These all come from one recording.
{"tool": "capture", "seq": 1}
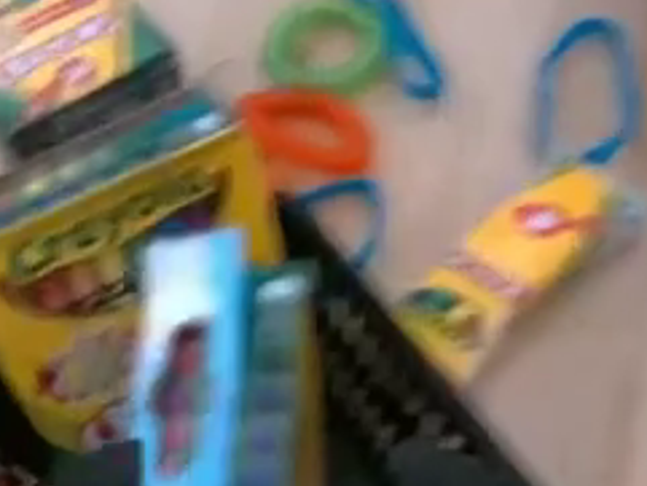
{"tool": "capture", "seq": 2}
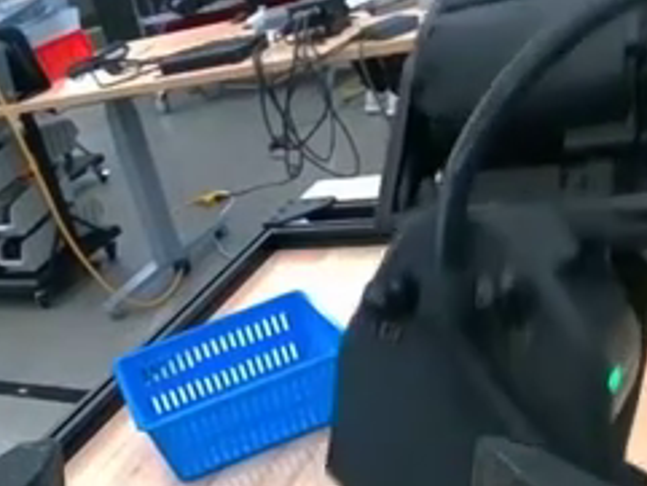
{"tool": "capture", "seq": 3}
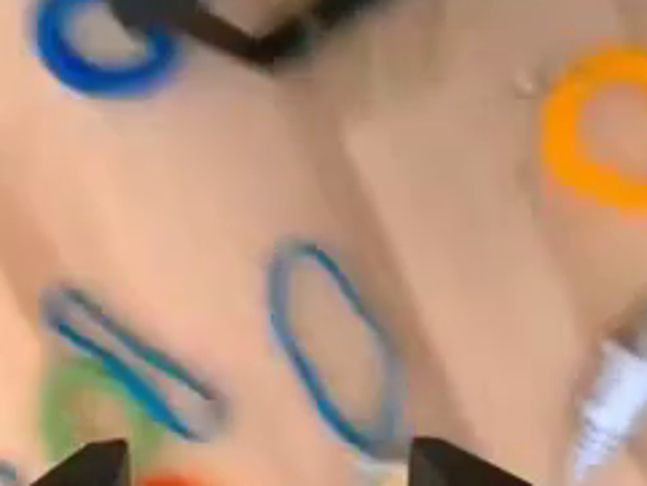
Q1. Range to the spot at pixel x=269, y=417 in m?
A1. approximately 0.320 m

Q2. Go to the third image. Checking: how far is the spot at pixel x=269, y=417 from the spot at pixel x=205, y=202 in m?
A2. approximately 0.083 m

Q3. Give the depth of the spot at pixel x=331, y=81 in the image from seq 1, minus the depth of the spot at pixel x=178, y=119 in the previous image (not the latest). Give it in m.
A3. -4.717 m

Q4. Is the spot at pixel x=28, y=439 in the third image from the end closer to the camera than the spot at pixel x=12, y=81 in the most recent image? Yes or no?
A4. yes

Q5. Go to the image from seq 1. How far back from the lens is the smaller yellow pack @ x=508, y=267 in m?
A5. approximately 0.265 m

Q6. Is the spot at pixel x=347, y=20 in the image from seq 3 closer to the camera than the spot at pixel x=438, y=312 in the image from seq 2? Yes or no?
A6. no

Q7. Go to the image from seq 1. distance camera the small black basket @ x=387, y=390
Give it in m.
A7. approximately 0.222 m

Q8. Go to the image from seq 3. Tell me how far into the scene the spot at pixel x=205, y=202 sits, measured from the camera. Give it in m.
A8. approximately 0.315 m

